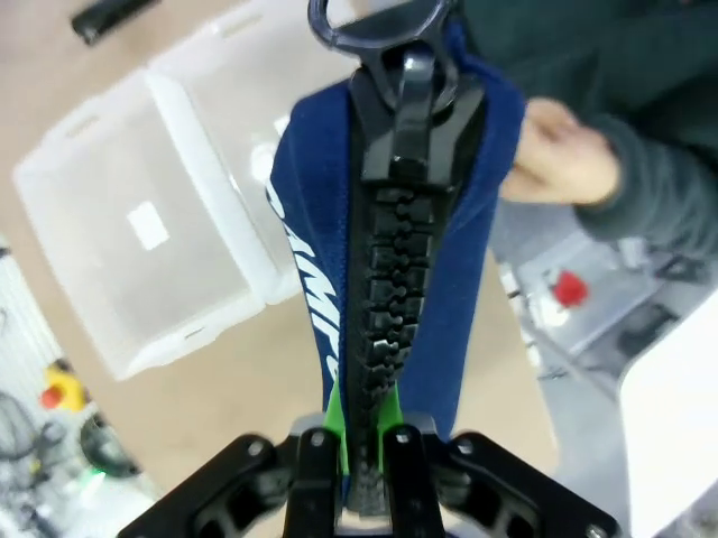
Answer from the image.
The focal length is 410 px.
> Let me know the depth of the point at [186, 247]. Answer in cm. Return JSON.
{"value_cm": 45.2}
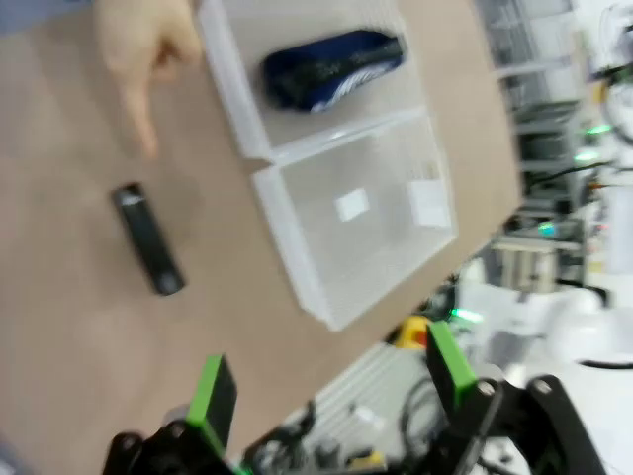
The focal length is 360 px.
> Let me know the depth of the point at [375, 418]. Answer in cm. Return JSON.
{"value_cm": 88.4}
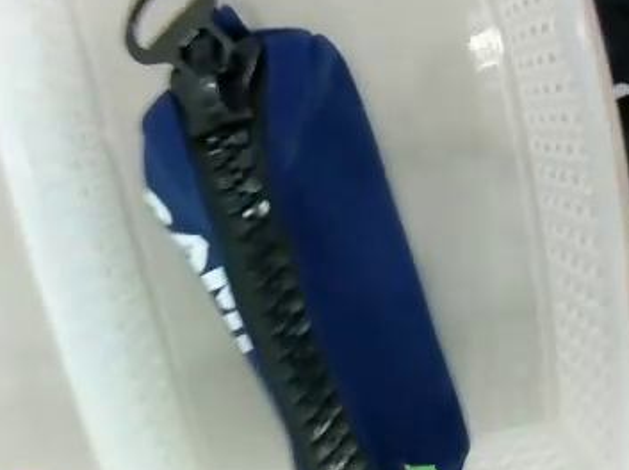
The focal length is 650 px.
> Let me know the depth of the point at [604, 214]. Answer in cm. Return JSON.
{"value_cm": 22.3}
